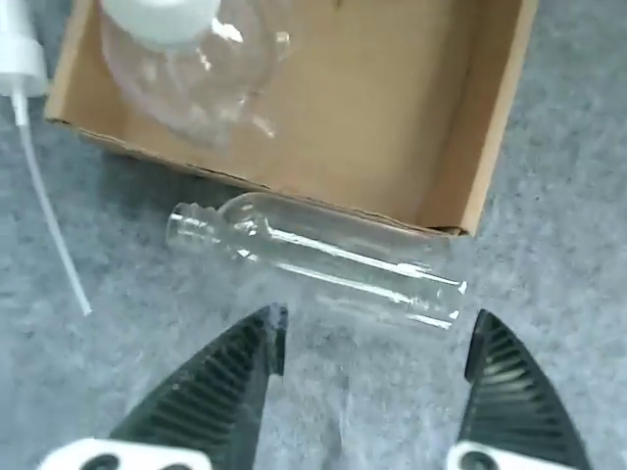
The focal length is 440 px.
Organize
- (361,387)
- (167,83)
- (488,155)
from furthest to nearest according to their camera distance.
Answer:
1. (361,387)
2. (488,155)
3. (167,83)

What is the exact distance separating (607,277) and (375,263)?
0.102 m

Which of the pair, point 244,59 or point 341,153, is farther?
point 341,153

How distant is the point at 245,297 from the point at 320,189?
2.25 inches

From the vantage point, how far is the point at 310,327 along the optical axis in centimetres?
19.1

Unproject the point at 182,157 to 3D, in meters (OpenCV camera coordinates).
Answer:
(-0.061, -0.034, 0.192)

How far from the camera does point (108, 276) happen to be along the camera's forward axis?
0.624 ft

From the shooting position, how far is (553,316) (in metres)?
0.193

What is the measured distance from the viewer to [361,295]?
19.2 centimetres

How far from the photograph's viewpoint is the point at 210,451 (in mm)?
75

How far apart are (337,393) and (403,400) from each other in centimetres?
2.8

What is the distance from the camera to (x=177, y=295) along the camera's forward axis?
0.190m

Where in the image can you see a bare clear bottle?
[313, 260]

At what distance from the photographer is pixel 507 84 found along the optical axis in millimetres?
156

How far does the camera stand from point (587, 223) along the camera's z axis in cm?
19.5

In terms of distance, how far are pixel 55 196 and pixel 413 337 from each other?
166mm

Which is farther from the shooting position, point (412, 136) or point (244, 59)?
point (412, 136)

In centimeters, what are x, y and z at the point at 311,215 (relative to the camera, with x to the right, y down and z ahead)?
(-0.5, -0.8, 17.6)
